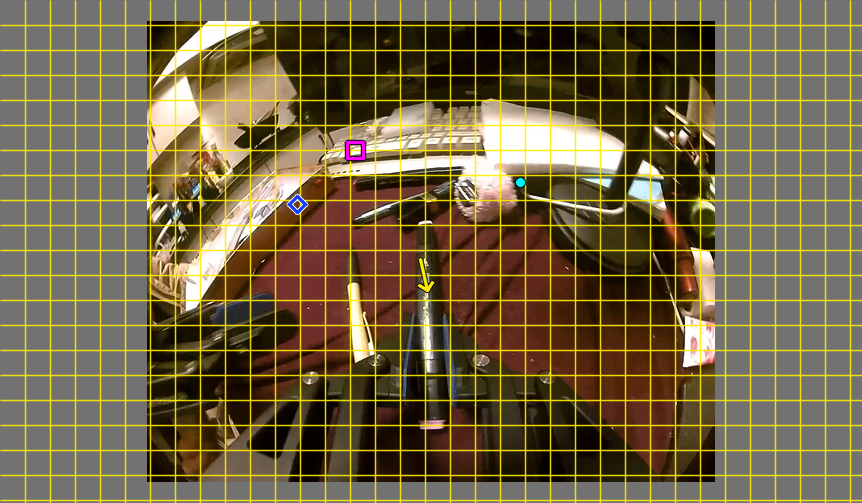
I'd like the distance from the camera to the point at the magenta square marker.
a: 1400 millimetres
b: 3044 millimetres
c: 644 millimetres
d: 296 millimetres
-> d
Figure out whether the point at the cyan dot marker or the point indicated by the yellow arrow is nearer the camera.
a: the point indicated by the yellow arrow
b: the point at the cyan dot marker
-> a
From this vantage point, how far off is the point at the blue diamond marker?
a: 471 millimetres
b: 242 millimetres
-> b
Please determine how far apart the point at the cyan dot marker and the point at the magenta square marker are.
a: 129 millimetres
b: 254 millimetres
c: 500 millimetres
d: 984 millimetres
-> b
